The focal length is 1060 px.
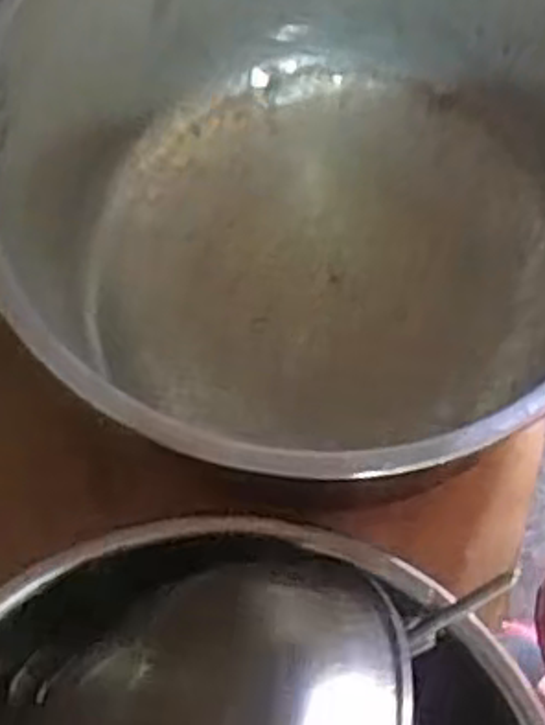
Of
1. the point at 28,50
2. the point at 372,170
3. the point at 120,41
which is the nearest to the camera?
the point at 28,50

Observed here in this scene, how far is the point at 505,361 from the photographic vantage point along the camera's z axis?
53.6 cm

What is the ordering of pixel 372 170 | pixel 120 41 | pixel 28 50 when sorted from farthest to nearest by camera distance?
pixel 372 170, pixel 120 41, pixel 28 50

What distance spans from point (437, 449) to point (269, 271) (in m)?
0.214

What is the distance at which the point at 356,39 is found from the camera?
1.888 feet

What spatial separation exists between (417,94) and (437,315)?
0.400 feet

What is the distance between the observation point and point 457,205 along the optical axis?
0.570 meters

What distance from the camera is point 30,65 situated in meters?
0.474

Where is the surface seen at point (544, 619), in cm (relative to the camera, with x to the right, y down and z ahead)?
(20.0, 18.8, 75.8)

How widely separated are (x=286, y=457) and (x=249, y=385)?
0.166m

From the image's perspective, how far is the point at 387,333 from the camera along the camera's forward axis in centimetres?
55.4

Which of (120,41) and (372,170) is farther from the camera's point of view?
(372,170)

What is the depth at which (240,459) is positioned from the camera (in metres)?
0.374

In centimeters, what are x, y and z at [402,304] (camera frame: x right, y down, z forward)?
(6.8, -3.0, 56.0)

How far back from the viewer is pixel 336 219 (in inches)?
22.65

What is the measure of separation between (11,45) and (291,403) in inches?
8.10

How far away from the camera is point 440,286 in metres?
0.560

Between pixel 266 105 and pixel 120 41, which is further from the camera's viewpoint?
pixel 266 105

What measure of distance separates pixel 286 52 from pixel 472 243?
5.59 inches

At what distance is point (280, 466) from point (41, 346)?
0.099 meters

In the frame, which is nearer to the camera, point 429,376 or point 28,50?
point 28,50

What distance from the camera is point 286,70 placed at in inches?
23.34

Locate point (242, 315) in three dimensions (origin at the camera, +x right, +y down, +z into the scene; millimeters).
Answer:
(-15, -23, 553)
